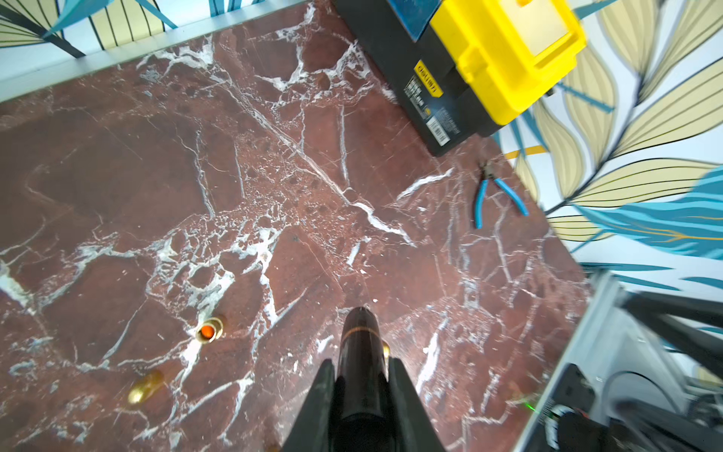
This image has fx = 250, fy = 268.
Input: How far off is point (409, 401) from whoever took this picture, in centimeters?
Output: 7.1cm
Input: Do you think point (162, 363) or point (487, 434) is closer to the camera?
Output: point (162, 363)
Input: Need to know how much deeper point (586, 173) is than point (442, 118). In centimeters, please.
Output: 8.7cm
